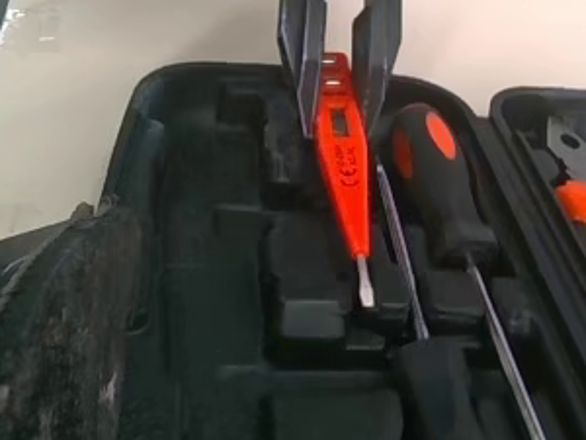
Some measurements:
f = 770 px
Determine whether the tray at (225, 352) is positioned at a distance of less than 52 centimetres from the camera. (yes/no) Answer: Yes
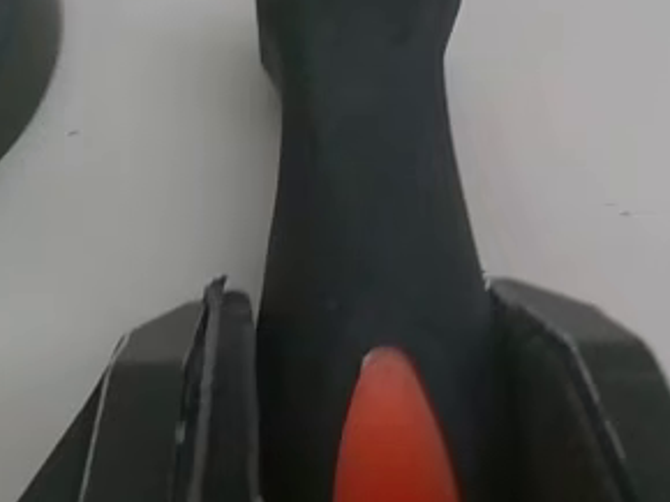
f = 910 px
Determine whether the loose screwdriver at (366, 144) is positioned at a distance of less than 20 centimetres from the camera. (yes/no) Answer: Yes
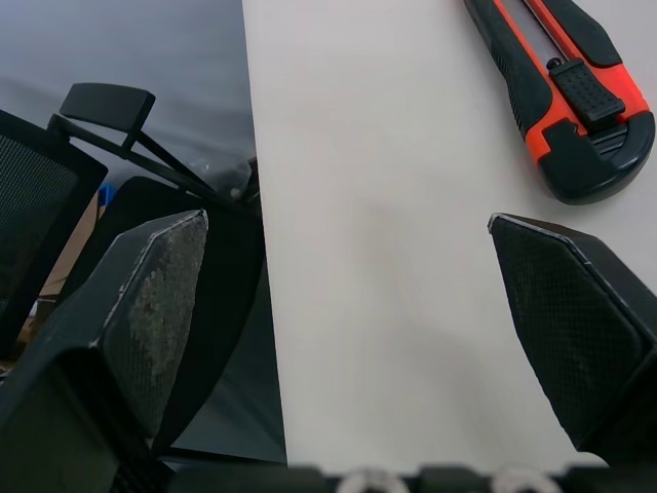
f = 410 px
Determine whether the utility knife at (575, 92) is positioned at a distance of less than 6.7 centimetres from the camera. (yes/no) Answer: No
